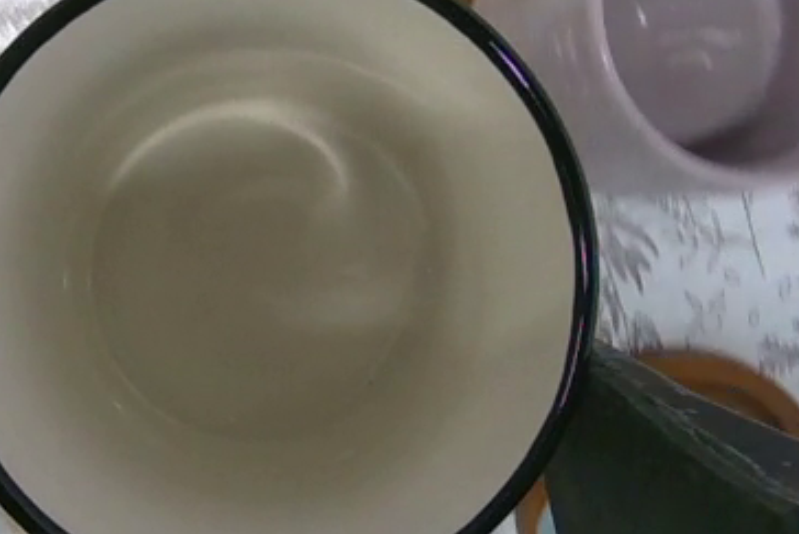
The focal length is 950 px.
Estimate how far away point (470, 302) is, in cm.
13.5
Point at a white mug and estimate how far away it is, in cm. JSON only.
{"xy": [255, 277], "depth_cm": 14.4}
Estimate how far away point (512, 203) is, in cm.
12.7
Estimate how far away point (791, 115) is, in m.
0.271
